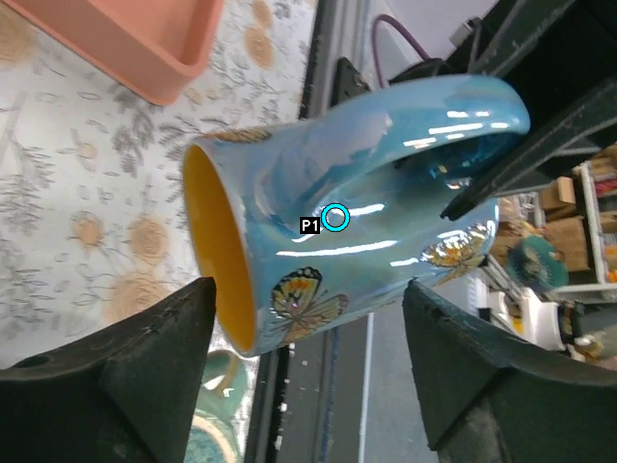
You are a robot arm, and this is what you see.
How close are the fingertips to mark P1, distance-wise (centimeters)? 3.8 cm
